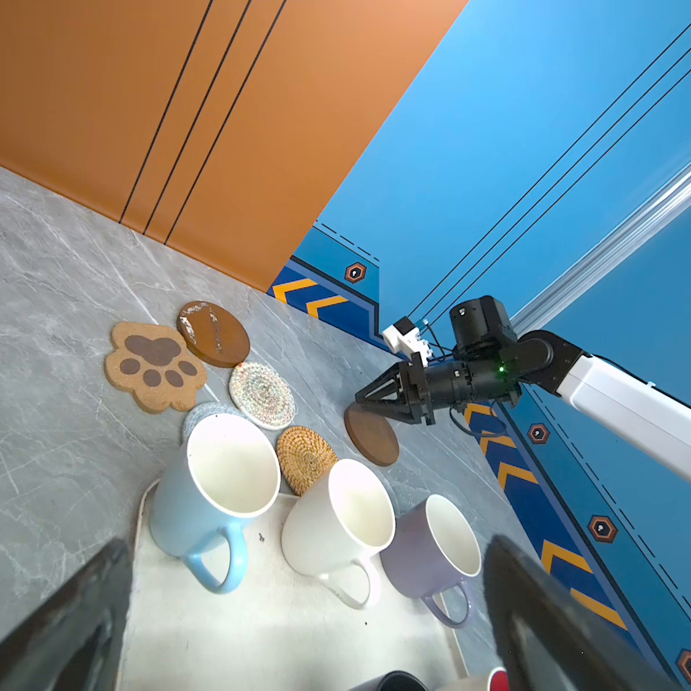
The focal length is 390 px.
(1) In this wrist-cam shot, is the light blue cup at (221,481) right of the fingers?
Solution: No
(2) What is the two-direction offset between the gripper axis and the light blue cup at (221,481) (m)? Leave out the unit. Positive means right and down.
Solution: (-0.078, 0.184)
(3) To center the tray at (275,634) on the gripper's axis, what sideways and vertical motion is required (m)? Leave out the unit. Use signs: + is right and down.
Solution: (-0.028, 0.288)
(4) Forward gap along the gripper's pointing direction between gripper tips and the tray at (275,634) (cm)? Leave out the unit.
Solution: 13.8
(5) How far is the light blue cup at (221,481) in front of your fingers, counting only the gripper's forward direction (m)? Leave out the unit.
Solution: 0.207
